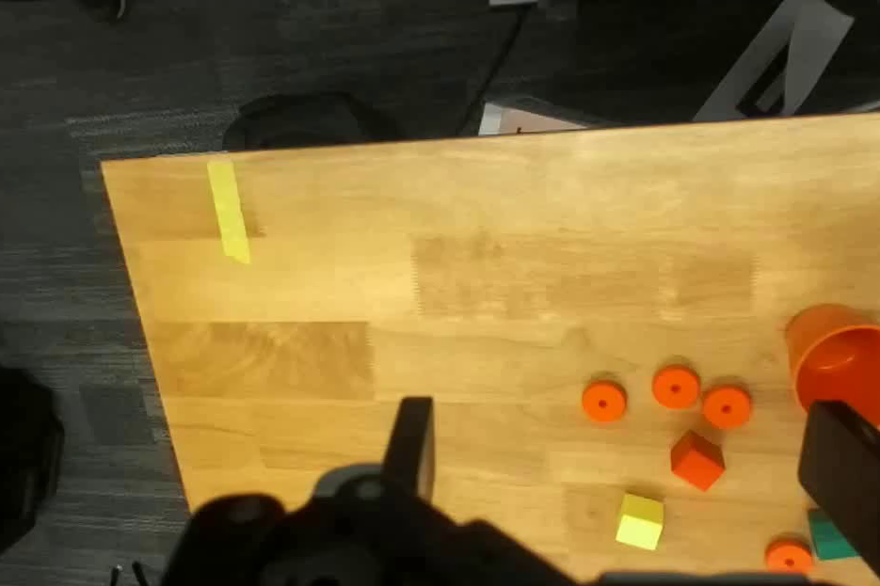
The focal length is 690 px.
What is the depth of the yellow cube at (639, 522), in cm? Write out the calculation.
Real span: about 4.1 cm
Edge pixels: (634, 546), (646, 498)
Span in the image = sqrt((646 - 634)^2 + (546 - 498)^2) = 49 px
Depth = focal length * real span / span in the image = 690 * 4.1 / 49 = 57.7 cm
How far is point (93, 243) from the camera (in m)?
1.502
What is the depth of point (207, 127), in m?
1.353
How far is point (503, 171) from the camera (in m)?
0.533
